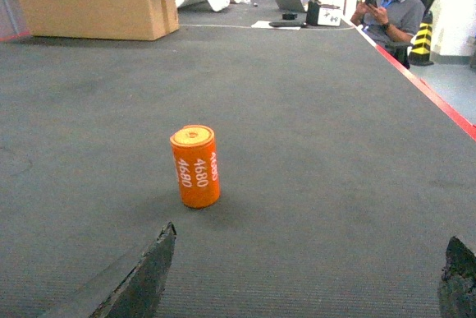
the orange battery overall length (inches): 3.6
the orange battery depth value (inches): 13.4
